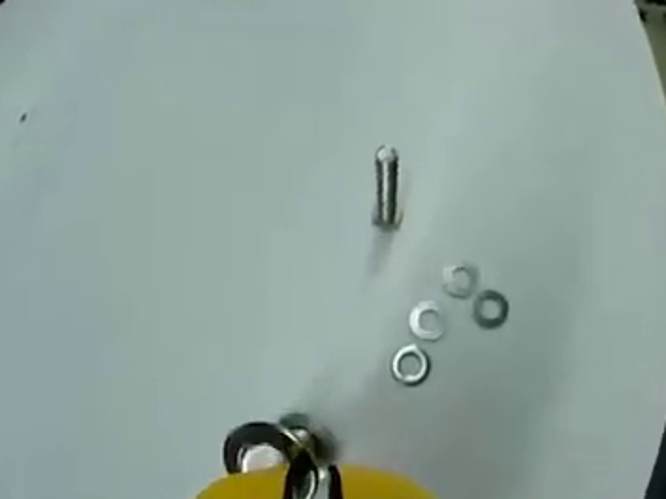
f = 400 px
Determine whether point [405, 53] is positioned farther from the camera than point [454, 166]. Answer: yes
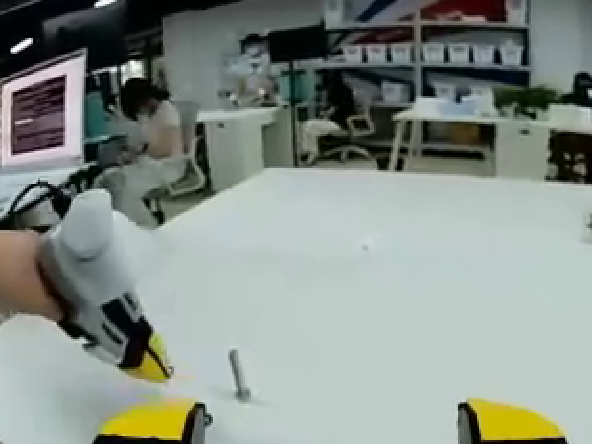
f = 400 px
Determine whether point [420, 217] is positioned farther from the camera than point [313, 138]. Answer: no
